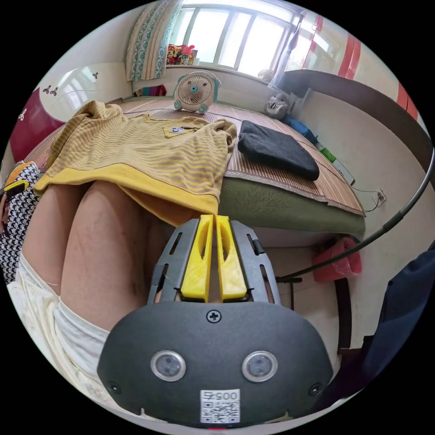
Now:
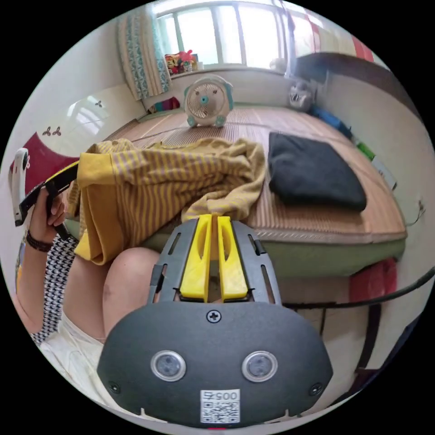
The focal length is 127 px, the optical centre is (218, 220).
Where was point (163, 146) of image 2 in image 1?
[151, 118]
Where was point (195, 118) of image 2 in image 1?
[182, 102]
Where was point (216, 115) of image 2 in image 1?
[200, 103]
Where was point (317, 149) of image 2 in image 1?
[280, 137]
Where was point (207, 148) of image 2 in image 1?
[190, 124]
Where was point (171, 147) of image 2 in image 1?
[158, 119]
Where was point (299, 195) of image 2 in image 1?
[261, 154]
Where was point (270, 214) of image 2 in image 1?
[238, 164]
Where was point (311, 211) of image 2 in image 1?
[270, 169]
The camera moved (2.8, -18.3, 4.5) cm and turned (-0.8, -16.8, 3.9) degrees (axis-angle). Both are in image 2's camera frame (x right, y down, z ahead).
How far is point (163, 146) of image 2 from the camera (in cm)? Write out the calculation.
Same point in image 1: (151, 118)
Lens distortion: too large to triangulate
Estimated depth ≈ 57.4 cm
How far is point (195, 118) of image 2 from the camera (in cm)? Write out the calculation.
Same point in image 1: (182, 102)
Lens distortion: too large to triangulate
Estimated depth ≈ 65.3 cm
